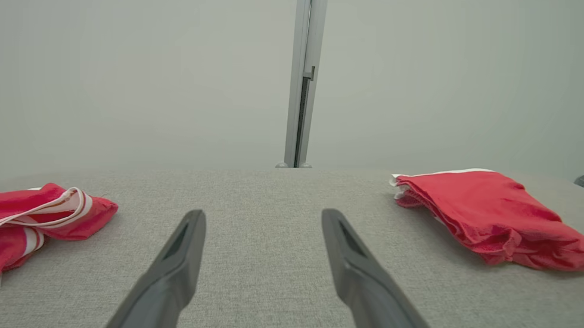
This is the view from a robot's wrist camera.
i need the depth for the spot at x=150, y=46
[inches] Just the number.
27.0
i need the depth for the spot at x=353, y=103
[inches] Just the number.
32.7
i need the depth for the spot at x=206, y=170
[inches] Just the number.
18.5
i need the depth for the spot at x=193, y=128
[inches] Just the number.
30.6
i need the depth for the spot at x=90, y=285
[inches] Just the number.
8.7
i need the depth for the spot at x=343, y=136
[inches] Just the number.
34.0
